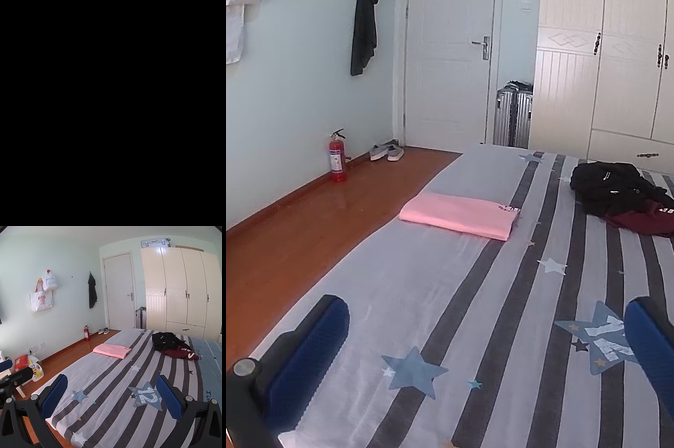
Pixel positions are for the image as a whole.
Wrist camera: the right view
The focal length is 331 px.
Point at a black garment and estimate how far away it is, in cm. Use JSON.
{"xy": [614, 181], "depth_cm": 99.7}
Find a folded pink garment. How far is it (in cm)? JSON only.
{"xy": [461, 215], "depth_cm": 90.1}
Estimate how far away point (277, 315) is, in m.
1.090
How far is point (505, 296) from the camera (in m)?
0.655
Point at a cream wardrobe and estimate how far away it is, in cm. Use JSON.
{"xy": [652, 48], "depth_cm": 169.6}
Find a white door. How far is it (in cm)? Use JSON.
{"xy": [450, 26], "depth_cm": 249.2}
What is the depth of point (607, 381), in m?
0.469
